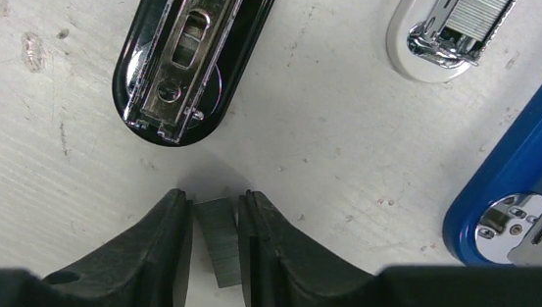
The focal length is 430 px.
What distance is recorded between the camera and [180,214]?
0.407 ft

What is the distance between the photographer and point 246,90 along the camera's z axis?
13.8 cm

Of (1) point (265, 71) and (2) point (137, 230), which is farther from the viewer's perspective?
(1) point (265, 71)

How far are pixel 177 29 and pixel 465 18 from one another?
7.7 cm

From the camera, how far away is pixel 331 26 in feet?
0.437

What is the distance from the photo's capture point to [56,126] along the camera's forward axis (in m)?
0.134

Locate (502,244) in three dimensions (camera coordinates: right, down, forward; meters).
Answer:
(0.080, 0.032, 0.159)

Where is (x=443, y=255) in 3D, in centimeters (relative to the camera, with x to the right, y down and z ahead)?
(6.5, 3.9, 17.0)

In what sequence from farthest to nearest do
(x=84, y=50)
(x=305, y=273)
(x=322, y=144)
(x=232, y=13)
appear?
(x=322, y=144) > (x=84, y=50) > (x=232, y=13) > (x=305, y=273)

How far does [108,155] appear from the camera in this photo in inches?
5.52

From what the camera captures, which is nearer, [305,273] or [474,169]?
[305,273]

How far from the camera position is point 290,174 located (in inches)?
5.92

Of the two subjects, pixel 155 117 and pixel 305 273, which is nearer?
pixel 305 273

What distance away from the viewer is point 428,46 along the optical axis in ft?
0.413

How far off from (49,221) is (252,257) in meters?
0.084

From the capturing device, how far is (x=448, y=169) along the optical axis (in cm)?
15.6

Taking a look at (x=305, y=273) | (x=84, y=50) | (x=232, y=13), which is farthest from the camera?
(x=84, y=50)

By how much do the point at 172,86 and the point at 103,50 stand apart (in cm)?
4.2

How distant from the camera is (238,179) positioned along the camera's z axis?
14.9 cm

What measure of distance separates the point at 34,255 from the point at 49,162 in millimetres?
40

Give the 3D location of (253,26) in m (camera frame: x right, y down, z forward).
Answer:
(-0.005, -0.037, 0.124)

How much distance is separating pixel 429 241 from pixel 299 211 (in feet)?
0.169

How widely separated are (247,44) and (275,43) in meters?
0.011
